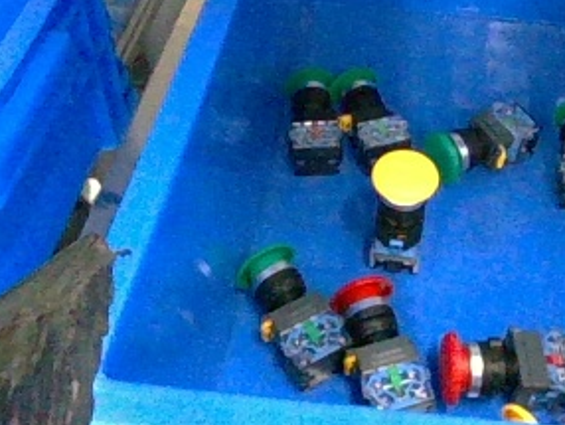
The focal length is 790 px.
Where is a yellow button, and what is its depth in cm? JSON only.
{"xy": [407, 178], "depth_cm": 49.6}
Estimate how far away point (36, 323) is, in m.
0.083
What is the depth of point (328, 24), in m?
0.731
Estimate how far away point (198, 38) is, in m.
0.432
